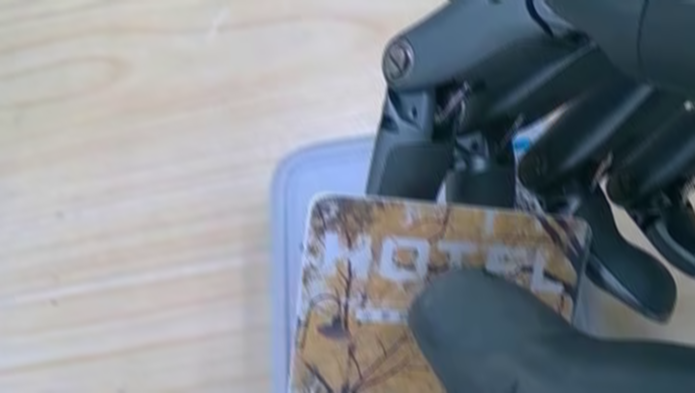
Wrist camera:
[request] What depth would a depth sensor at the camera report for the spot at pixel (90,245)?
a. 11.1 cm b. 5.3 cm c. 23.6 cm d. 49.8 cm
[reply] c.
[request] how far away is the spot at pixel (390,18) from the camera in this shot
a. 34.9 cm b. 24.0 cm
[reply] b.
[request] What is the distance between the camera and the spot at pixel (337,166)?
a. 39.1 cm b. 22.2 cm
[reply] b.
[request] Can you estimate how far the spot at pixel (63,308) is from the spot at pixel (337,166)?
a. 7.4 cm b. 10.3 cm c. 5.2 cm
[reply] b.
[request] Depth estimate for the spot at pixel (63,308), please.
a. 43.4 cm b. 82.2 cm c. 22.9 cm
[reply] c.
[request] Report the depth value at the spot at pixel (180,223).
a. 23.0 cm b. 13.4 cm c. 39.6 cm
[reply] a.
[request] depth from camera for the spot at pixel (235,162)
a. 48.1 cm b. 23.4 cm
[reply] b.
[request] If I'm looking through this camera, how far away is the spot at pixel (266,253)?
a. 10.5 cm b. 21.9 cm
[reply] b.
